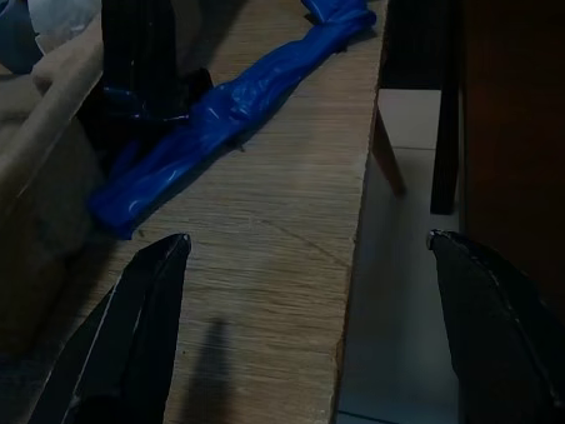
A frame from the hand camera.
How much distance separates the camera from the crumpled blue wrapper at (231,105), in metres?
Around 0.153 m

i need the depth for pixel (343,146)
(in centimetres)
Around 14.8 cm

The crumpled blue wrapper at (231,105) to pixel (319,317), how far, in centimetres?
Around 6.9 cm

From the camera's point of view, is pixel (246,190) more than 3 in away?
Yep

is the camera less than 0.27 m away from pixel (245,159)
Yep

